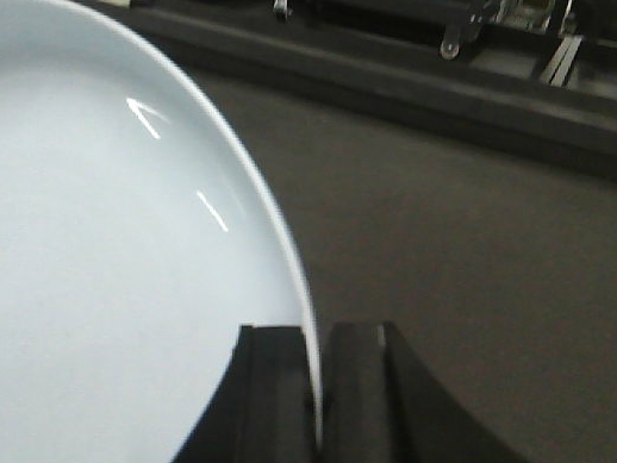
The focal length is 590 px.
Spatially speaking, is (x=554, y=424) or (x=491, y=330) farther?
(x=491, y=330)

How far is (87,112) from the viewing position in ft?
0.57

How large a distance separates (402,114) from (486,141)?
143mm

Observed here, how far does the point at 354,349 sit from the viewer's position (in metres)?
0.11

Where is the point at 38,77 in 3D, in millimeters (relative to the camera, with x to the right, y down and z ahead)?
(-80, -46, 175)

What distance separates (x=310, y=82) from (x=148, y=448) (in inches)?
35.86

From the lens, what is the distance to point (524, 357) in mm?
568

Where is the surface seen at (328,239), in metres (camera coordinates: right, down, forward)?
(0.023, 0.010, 0.697)

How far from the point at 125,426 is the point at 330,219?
568mm

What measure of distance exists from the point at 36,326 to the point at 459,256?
57.6 cm

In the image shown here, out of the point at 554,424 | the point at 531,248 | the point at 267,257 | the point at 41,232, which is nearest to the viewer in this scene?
the point at 267,257

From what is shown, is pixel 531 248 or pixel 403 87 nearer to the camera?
pixel 531 248

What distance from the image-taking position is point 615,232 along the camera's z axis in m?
0.77

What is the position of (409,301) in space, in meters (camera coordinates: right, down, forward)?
(0.105, 0.073, 0.619)

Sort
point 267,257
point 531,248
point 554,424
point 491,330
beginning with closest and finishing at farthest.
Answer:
point 267,257 → point 554,424 → point 491,330 → point 531,248

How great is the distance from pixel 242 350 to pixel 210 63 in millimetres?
1054

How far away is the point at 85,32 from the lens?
157mm

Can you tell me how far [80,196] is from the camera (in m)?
0.18

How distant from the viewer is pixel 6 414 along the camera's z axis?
0.601 ft

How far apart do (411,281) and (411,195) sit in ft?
0.61

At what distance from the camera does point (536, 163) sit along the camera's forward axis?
0.91 meters

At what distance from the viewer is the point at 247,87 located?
104.8 centimetres

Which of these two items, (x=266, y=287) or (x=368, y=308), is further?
(x=368, y=308)
